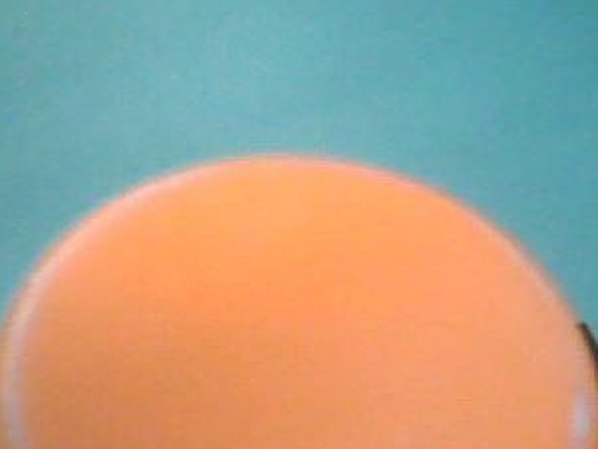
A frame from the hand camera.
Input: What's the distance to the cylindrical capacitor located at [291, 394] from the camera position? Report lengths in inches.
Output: 3.4 in
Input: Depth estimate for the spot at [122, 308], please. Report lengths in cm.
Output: 9.1 cm
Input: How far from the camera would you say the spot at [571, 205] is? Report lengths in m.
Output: 1.438 m
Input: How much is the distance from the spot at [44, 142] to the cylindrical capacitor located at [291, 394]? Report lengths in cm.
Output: 159.4 cm
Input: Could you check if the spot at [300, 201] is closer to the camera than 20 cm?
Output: yes
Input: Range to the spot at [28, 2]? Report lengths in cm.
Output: 185.6 cm
